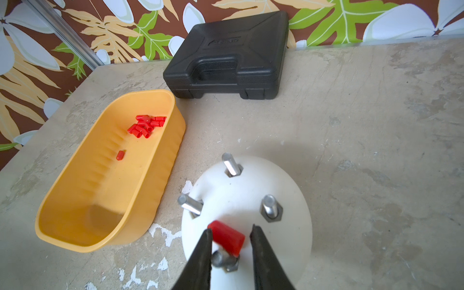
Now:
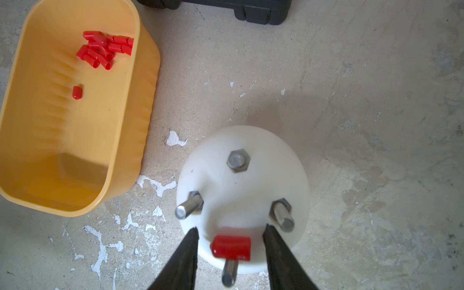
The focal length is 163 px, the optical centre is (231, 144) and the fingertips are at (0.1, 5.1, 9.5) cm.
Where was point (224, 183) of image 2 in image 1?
[220, 185]
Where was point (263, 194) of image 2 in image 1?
[254, 192]
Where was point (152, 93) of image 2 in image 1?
[176, 151]
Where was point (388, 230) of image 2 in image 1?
[440, 288]
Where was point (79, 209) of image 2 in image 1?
[93, 244]
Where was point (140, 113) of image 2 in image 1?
[164, 164]
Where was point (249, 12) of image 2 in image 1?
[250, 93]
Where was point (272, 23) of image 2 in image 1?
[268, 98]
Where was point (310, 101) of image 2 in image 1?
[308, 148]
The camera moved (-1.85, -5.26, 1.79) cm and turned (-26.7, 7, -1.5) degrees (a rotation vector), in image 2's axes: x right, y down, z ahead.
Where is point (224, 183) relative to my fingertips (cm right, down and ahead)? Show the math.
In image 1: (220, 185)
Lens distortion: small
Without the rotation = (220, 185) rotated by (26.7, -7, 1.5) degrees = (199, 107)
Shift in y = 107 − 183 = -76 px
Pixels from centre = 107 − 144 = -37 px
Depth = (focal length × move down − pixels from centre × move ahead) ÷ shift = (163 × (-5.26) − (-37) × 1.79) ÷ (-76) = (-857.38 − (-66.23)) ÷ (-76) = -791.15 ÷ (-76) = 10.4 cm
Right of the camera ≈ -0.4 cm
Down from the camera ≈ 2.3 cm
Offset = (right, down, depth) − fingertips = (-0.4, 2.3, 10.4) − (0.1, 5.1, 9.5) = (-0.5, -2.8, 0.9) cm
Between the fingers? no
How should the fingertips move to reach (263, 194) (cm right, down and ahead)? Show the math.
In image 1: (254, 192)
Lens distortion: small
Without the rotation = (254, 192) rotated by (26.7, -7, 1.5) degrees = (233, 115)
Shift in y = 115 − 194 = -79 px
Pixels from centre = 115 − 144 = -29 px
Depth = (focal length × move down − pixels from centre × move ahead) ÷ shift = (163 × (-5.26) − (-29) × 1.79) ÷ (-79) = (-857.38 − (-51.91)) ÷ (-79) = -805.47 ÷ (-79) = 10.2 cm
Right of the camera ≈ 2.0 cm
Down from the camera ≈ 2.9 cm
Offset = (right, down, depth) − fingertips = (2.0, 2.9, 10.2) − (0.1, 5.1, 9.5) = (1.9, -2.2, 0.7) cm
Between the fingers? no
